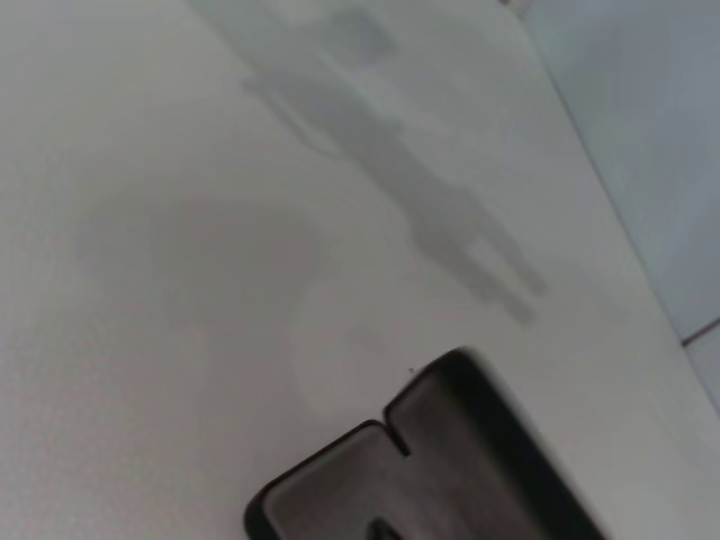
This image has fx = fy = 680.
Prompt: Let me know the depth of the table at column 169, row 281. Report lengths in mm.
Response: 243mm.

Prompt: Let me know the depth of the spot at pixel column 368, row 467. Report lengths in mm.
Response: 241mm.

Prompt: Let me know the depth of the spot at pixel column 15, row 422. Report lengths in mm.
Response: 187mm.

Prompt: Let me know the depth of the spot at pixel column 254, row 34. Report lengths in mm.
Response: 362mm.

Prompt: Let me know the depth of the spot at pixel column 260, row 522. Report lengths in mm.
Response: 211mm.

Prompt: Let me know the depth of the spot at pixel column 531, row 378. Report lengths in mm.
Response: 339mm.

